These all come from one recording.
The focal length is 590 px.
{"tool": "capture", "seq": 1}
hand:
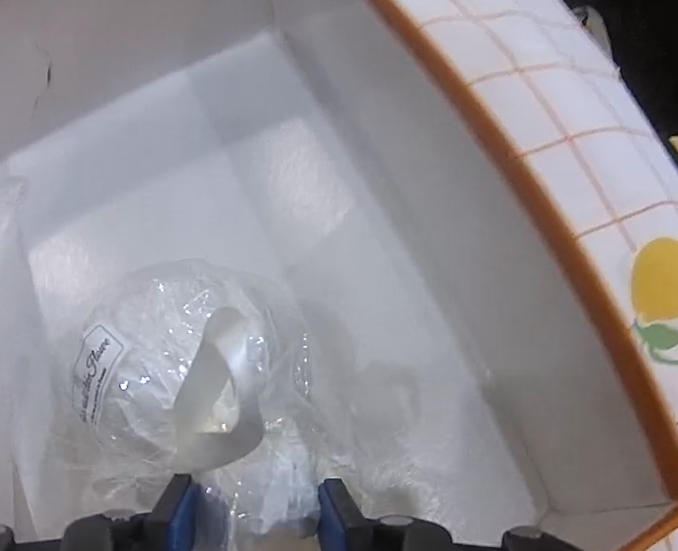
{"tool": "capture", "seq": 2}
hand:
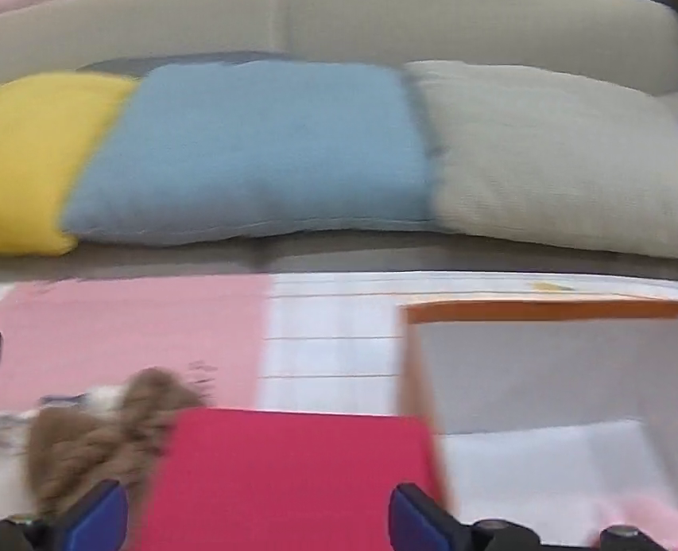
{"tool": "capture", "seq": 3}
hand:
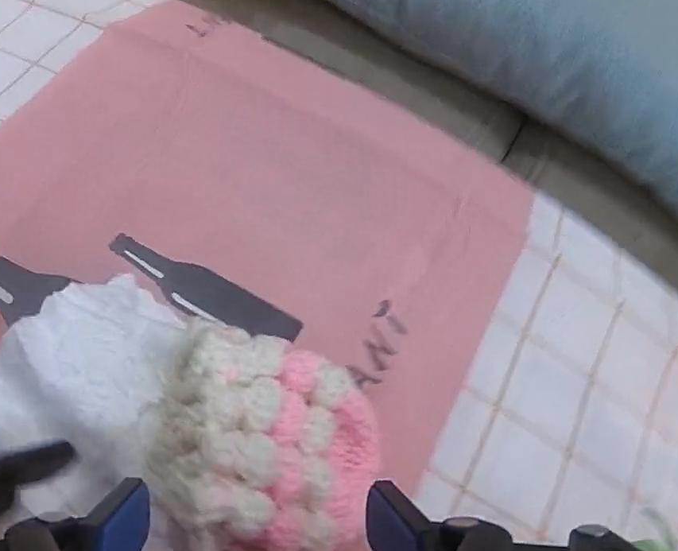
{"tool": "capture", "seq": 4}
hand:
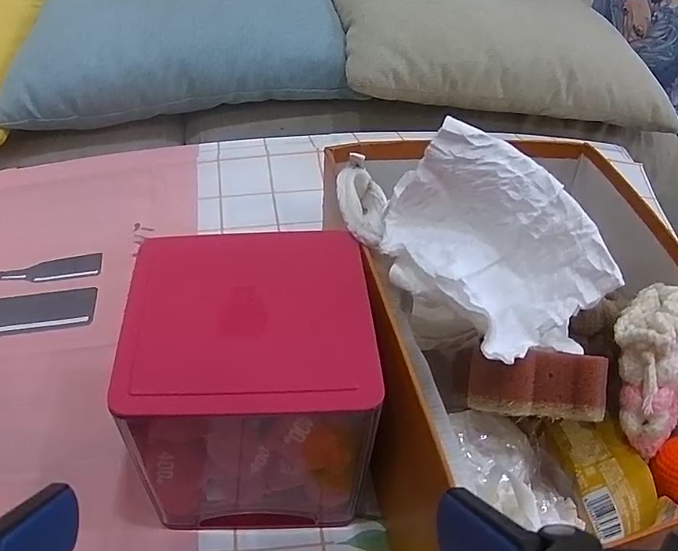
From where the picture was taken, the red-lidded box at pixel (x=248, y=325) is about 10.7 in away.
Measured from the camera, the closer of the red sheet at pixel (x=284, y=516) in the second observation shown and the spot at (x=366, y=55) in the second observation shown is the red sheet at pixel (x=284, y=516) in the second observation shown.
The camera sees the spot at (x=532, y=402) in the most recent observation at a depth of 11.0 in.
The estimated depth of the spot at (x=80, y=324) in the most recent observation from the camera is 16.7 in.
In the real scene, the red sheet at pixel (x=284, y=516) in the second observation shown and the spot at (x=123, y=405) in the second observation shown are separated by 5.3 in, point to point.
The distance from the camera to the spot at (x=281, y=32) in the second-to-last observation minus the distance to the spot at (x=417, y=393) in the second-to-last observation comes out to 5.3 in.
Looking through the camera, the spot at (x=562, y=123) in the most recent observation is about 28.0 in away.
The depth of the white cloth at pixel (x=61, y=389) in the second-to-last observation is 7.9 in.
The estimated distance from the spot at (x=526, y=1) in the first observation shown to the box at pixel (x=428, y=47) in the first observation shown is 9.5 in.
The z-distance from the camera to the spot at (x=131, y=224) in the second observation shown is 24.8 in.
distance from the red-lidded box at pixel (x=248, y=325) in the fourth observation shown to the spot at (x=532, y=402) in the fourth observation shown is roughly 5.6 in
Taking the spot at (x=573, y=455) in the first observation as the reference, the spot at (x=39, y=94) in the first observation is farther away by 3.6 in.
